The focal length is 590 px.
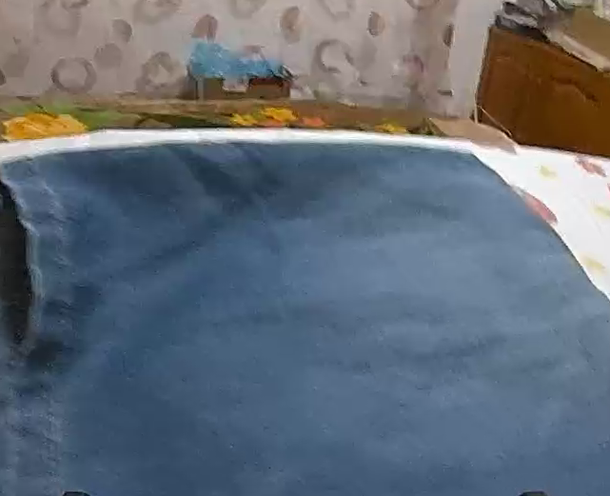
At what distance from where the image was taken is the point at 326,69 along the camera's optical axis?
2.087 m

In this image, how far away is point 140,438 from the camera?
15.4cm

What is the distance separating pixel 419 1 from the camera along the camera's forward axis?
203.2 cm

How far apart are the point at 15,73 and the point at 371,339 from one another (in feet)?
6.493

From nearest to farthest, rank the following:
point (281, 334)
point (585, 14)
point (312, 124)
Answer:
point (281, 334)
point (312, 124)
point (585, 14)

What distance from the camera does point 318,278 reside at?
0.212 metres

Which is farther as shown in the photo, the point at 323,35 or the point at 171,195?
the point at 323,35

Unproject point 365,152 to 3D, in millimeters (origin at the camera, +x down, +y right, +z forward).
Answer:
(-44, 27, 262)

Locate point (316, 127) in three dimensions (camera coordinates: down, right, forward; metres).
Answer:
(-0.288, 0.027, 1.368)

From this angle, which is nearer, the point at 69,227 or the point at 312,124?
the point at 69,227

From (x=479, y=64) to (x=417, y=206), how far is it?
220.5cm

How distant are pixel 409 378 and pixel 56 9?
6.431 ft

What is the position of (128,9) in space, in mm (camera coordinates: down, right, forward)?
(-823, -579, 1801)

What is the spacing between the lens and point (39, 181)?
20.2cm

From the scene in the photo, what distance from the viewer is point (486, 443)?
15.7 centimetres

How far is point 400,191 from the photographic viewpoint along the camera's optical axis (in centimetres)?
25.4

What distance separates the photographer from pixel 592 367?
18.4cm

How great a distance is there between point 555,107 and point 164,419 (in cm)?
200.6

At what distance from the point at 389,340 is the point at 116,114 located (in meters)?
1.220

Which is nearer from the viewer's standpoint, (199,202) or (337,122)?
(199,202)

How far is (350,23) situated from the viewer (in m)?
2.026

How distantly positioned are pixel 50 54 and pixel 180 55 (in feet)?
1.463

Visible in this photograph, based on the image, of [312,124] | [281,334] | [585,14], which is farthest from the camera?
[585,14]
